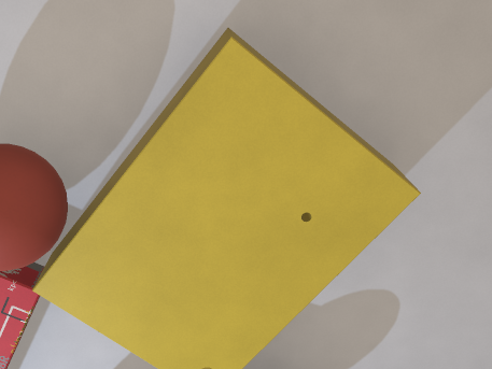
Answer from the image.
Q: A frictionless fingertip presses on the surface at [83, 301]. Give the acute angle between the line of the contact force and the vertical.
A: 0 deg
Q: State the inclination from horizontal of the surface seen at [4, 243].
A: 23 deg
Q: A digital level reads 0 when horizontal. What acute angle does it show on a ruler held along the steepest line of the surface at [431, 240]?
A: 0 deg
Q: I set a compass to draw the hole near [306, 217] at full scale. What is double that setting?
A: 0.4 cm
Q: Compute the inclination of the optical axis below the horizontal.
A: 68 deg
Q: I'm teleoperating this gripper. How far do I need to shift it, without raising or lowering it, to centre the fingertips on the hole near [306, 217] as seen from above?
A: 4.3 cm
